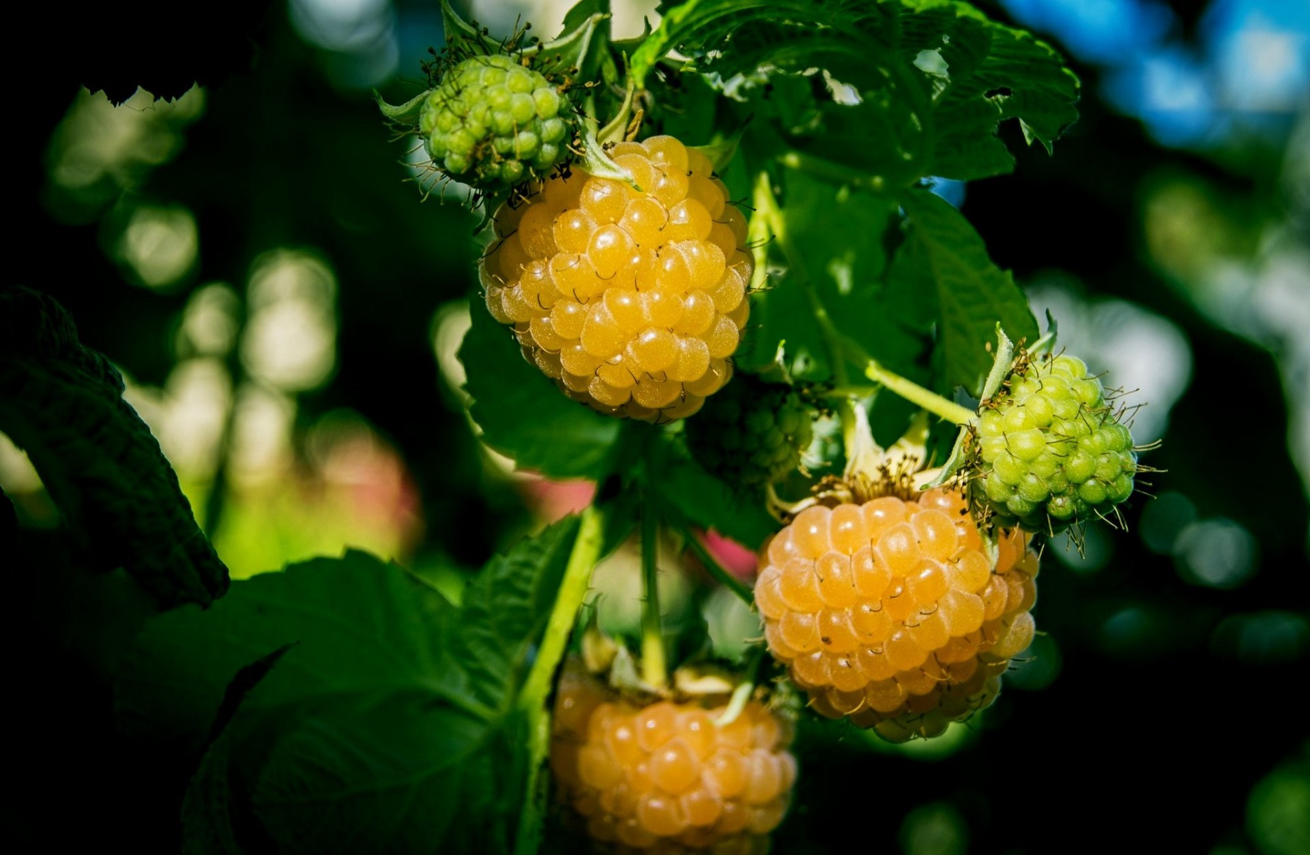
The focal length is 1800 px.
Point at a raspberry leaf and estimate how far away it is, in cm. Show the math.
Position in the image: (351, 703)
Opposite edges: (131, 731), (520, 676)
Apparent span = √((520 − 131)² + (731 − 676)²) = 393 px
Real span ≈ 3.5 cm
Depth = focal length × real span ÷ apparent span = 1800 × 3.5 ÷ 393 = 16.0 cm
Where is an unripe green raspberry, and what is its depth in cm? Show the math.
Position in the image: (1052, 448)
Opposite edges: (1049, 532), (1056, 356)
Apparent span = √((1056 − 1049)² + (532 − 356)²) = 176 px
Real span ≈ 1.3 cm
Depth = focal length × real span ÷ apparent span = 1800 × 1.3 ÷ 176 = 13.3 cm
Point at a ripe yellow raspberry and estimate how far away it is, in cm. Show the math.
Position in the image: (626, 280)
Opposite edges: (610, 149), (660, 422)
Apparent span = √((660 − 610)² + (422 − 149)²) = 278 px
Real span ≈ 2.1 cm
Depth = focal length × real span ÷ apparent span = 1800 × 2.1 ÷ 278 = 13.6 cm
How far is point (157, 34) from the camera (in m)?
0.137
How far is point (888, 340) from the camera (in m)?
0.166
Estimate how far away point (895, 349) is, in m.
0.166
